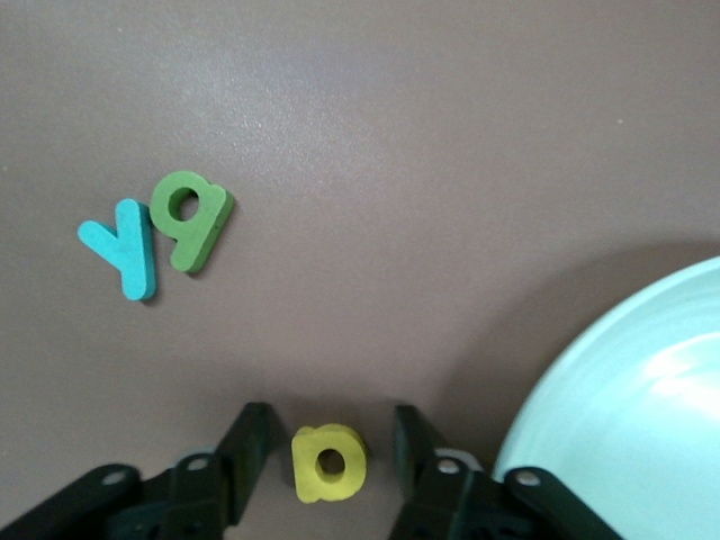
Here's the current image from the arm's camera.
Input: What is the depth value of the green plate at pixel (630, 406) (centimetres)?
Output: about 14.5 centimetres
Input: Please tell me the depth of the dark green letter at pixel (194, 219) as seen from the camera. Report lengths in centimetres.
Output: about 15.0 centimetres
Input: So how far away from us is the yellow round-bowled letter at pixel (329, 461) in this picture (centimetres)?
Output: about 15.4 centimetres
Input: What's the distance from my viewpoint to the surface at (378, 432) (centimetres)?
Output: about 15.4 centimetres
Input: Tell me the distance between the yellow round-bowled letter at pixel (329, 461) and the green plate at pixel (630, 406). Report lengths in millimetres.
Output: about 105 millimetres
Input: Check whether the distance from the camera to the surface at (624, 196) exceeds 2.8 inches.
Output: yes
